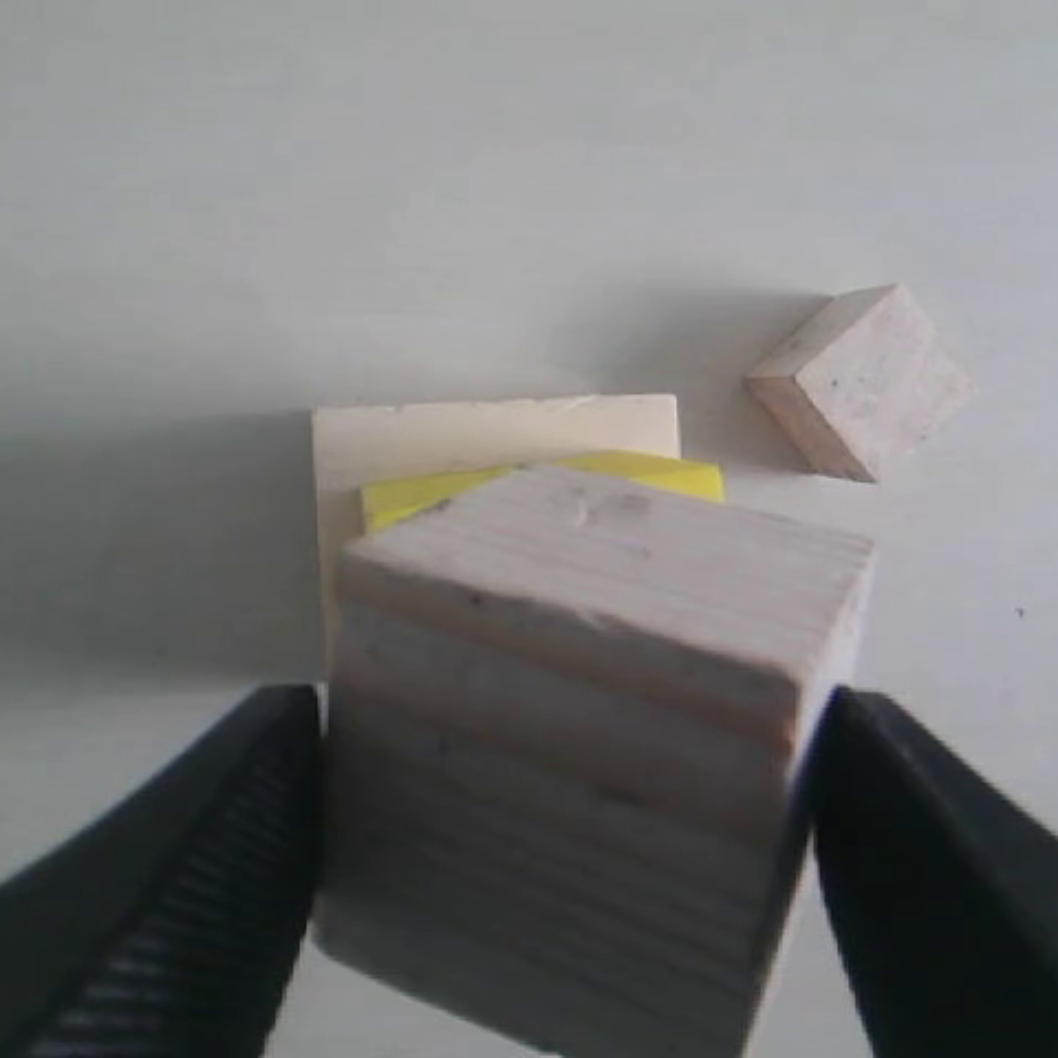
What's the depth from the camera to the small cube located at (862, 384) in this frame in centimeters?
29.1
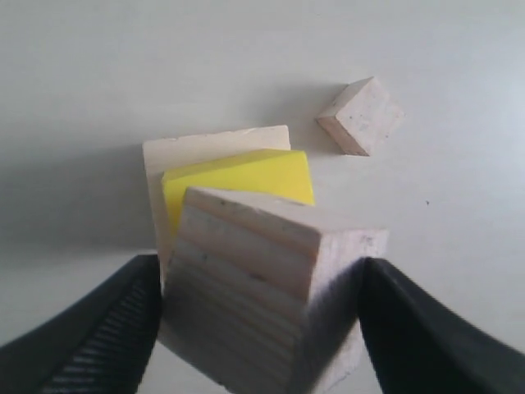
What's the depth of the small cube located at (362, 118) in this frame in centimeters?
27.5
